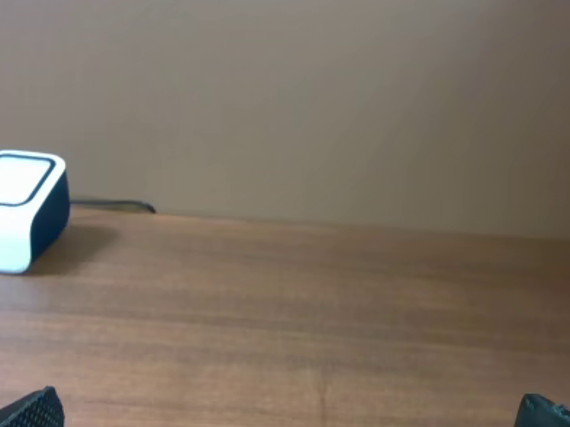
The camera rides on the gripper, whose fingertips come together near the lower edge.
Query: Should the end effector go left or right so it's aligned with the small white box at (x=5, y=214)?
Result: left
Query: Moving forward 70 centimetres along where it's aimed, does the hand stay short of the small white box? Return a boolean.
Result: false
